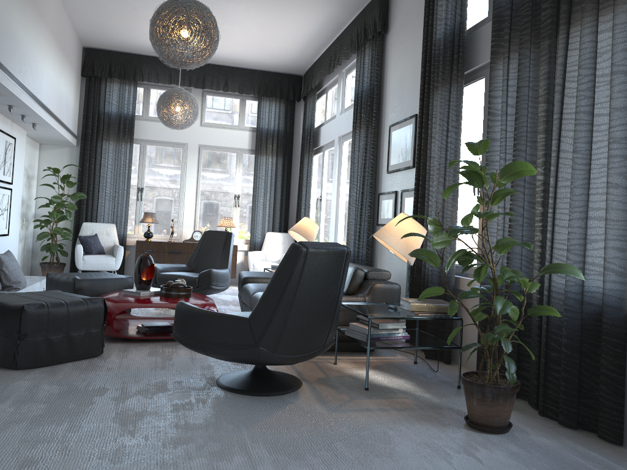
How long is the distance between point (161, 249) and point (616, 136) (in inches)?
245

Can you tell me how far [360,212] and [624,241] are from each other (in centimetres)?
326

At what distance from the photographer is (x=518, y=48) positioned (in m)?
3.21

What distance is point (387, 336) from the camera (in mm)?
3188

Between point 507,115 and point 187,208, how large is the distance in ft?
19.0

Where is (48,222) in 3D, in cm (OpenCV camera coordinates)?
(-345, 12, 705)

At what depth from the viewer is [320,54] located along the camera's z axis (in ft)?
24.5

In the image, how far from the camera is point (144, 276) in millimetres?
4360

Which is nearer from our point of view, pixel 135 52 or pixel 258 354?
pixel 258 354

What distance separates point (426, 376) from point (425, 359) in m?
0.50

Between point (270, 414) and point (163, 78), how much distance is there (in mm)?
6407

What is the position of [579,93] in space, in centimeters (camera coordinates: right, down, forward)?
(130, -59, 265)

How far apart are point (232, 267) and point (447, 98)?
4708 mm

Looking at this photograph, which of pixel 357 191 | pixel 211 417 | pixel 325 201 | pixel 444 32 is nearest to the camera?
pixel 211 417

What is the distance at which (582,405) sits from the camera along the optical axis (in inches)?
101

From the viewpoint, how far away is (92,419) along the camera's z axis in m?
2.35

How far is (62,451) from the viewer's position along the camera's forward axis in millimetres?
2011

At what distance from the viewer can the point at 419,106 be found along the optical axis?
14.3 feet

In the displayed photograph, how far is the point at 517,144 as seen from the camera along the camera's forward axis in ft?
10.2

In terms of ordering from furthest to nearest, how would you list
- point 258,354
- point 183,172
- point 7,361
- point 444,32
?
point 183,172, point 444,32, point 7,361, point 258,354

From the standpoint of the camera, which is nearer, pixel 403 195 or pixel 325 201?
pixel 403 195

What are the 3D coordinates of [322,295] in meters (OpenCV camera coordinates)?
(0.05, 0.42, 2.73)

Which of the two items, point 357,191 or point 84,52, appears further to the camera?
point 84,52
